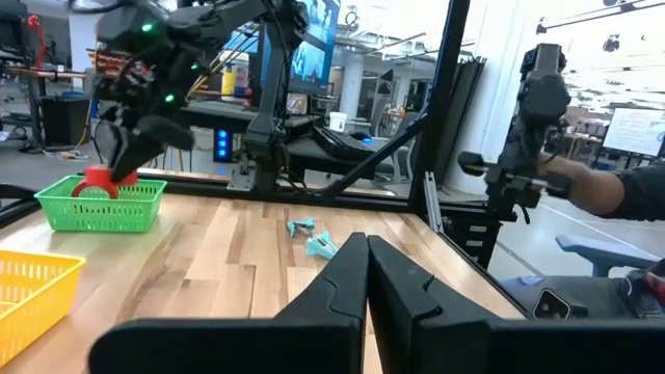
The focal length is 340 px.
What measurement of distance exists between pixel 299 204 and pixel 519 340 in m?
0.73

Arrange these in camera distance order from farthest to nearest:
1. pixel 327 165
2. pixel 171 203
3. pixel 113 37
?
1. pixel 327 165
2. pixel 171 203
3. pixel 113 37

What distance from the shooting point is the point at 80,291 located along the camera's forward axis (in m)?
0.37

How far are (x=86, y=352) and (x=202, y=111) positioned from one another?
2.777 feet

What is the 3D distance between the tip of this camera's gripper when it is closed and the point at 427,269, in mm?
475

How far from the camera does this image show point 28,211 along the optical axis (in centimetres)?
51.9

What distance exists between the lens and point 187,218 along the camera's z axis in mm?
587

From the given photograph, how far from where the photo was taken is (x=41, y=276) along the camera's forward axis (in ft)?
1.11

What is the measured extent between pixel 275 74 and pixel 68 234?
0.45 metres

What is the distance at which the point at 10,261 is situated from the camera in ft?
1.10

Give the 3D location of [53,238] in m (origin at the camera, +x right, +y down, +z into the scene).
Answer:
(-0.391, 0.066, 0.460)

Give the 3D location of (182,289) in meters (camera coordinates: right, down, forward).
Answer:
(-0.186, 0.120, 0.405)

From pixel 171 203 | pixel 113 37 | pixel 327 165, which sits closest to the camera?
pixel 113 37

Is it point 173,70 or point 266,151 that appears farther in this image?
point 266,151

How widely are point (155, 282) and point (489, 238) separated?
782mm

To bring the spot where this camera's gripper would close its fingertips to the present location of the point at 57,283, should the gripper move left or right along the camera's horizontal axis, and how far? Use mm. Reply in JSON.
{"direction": "left", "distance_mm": 268}

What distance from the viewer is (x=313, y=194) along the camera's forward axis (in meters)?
0.77

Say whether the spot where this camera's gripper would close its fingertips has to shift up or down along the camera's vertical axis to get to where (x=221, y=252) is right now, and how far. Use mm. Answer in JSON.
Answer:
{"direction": "down", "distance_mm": 74}

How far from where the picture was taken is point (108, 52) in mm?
417

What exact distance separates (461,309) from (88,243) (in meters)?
0.55

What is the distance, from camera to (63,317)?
32.8cm

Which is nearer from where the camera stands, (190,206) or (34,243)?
(34,243)

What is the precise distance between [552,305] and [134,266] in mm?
548

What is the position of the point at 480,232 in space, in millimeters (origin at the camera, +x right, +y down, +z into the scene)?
(374, 107, 865)

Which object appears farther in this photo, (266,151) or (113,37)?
(266,151)

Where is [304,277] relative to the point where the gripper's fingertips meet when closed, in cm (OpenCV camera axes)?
(-5.3, 10.4, 36.4)

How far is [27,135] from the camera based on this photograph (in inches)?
127.32
